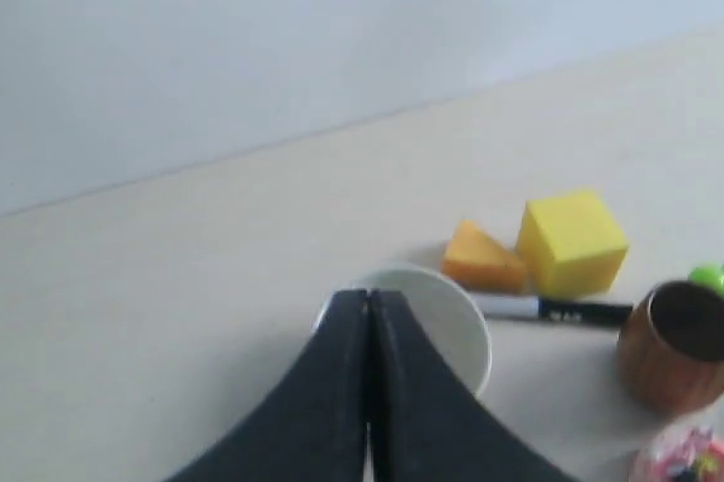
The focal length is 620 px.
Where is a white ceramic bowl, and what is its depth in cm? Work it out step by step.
Pixel: (451, 319)
Edge pixels: (379, 269), (491, 359)
Apparent span = sqrt((491 - 379)**2 + (359 - 269)**2) = 144 px
Actual span ~ 10.7 cm
Depth = focal length * actual span / apparent span = 620 * 10.7 / 144 = 46.1 cm
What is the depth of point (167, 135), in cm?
59.2
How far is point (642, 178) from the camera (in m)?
0.620
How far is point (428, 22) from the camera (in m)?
0.613
